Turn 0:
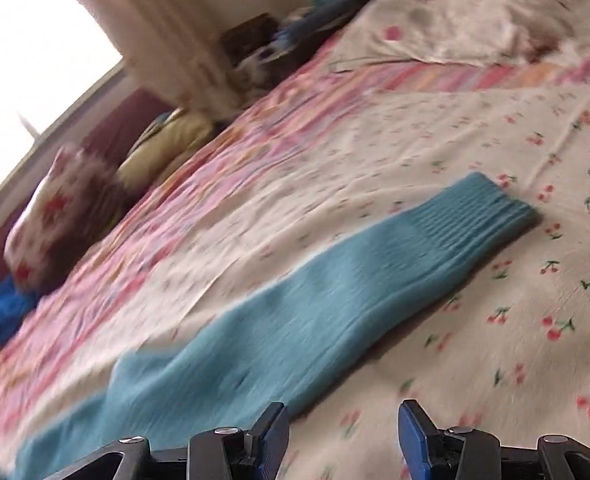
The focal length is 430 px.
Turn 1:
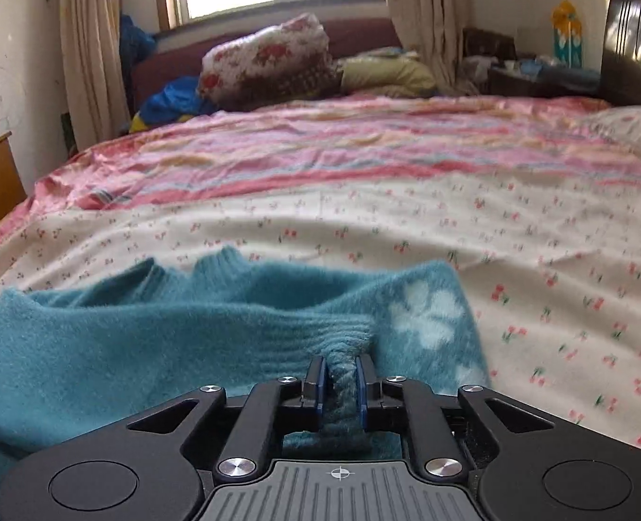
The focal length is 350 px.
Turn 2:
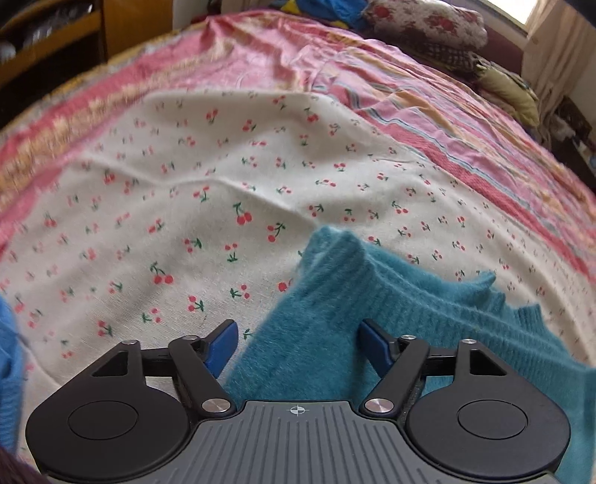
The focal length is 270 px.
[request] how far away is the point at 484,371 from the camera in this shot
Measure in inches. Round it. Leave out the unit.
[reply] 3
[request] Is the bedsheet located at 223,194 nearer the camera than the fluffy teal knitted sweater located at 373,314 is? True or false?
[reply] False
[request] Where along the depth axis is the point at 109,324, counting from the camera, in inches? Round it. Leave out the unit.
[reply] 6
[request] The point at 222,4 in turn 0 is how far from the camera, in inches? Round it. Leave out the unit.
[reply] 78
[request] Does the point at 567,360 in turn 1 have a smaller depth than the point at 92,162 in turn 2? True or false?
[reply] True
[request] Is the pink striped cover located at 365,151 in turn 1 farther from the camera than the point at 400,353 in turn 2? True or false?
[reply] True
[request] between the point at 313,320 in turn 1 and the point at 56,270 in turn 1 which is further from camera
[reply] point at 56,270 in turn 1
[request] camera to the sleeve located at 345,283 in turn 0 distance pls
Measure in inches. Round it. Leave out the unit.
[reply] 10
